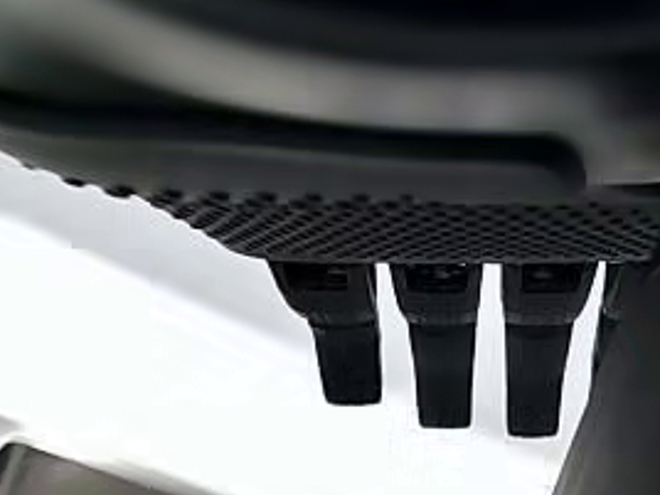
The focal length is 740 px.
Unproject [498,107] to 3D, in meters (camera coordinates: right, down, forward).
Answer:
(0.014, -0.011, 0.062)

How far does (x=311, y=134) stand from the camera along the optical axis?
2.77 inches

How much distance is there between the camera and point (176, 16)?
6.4 cm

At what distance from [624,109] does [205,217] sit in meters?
0.050

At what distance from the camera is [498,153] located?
0.066 meters

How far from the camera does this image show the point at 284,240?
0.319ft

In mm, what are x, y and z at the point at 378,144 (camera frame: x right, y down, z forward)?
(4, -9, 69)

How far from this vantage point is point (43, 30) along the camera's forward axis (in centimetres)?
6.7

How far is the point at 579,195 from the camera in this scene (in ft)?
0.233

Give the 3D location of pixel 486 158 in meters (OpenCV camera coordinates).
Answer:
(0.014, -0.008, 0.067)

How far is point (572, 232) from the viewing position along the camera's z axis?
0.083m

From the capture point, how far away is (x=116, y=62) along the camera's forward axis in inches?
2.68

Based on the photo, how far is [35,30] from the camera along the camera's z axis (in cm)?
6.7
